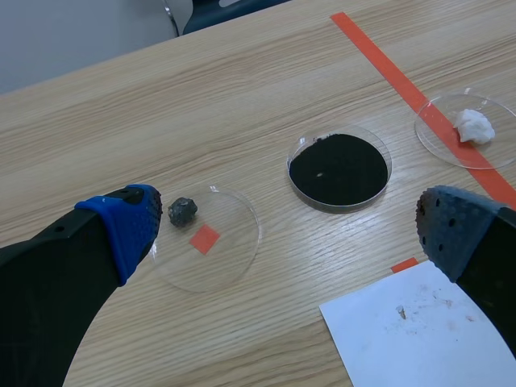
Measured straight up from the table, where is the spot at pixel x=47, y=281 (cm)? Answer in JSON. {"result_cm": 17.4}
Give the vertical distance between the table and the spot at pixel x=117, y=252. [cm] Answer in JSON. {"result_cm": 15.6}
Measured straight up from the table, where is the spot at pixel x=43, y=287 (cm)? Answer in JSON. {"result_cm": 17.4}
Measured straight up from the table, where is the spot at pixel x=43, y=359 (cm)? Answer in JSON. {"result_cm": 16.7}
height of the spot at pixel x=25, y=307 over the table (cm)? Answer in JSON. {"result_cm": 17.7}
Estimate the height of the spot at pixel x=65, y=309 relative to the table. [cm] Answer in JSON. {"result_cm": 16.6}
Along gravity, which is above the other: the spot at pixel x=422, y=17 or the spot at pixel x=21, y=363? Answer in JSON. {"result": "spot at pixel x=21, y=363"}
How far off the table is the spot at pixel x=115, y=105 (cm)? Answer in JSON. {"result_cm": 0.0}
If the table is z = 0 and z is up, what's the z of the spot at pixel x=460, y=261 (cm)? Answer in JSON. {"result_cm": 14.6}
